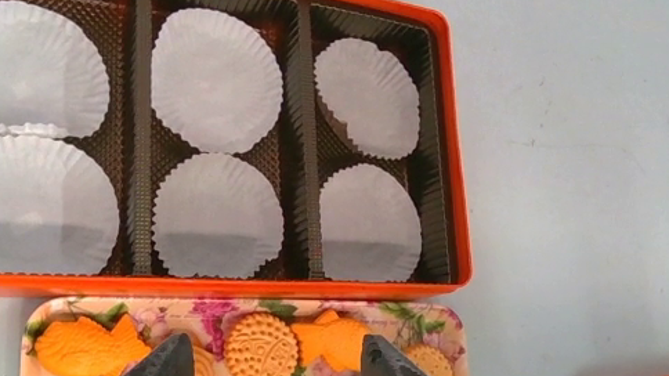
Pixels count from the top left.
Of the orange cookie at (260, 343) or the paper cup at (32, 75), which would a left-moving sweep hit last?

the paper cup

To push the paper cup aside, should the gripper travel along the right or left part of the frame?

left

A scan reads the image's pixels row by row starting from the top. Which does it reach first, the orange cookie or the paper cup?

the paper cup

